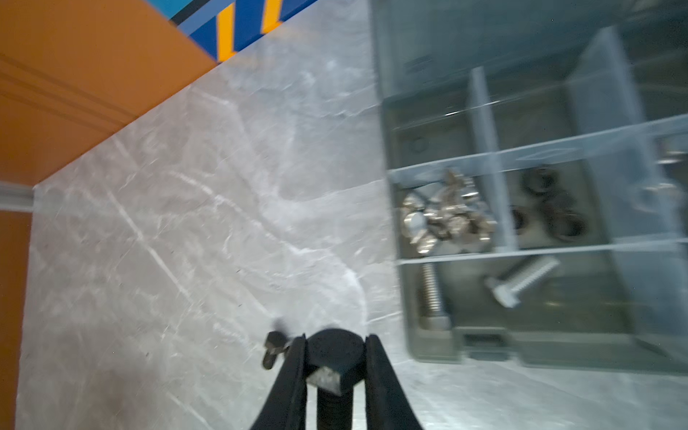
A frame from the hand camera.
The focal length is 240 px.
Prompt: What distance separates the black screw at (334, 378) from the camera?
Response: The depth is 8.1cm.

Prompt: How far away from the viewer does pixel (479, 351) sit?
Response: The camera is 16.6cm from pixel (479, 351).

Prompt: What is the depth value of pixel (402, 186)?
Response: 22.4cm.

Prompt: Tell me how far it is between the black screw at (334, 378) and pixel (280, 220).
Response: approx 22.8cm

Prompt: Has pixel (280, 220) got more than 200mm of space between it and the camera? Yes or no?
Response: yes

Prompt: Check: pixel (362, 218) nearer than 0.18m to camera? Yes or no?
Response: no

